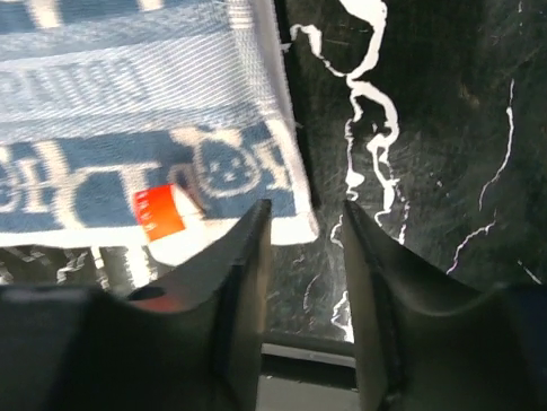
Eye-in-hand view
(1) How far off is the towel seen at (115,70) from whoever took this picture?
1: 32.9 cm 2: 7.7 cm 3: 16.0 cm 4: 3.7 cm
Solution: 3
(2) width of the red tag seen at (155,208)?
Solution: 1.5 cm
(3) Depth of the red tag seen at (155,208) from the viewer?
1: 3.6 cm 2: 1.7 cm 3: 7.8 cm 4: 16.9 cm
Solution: 4
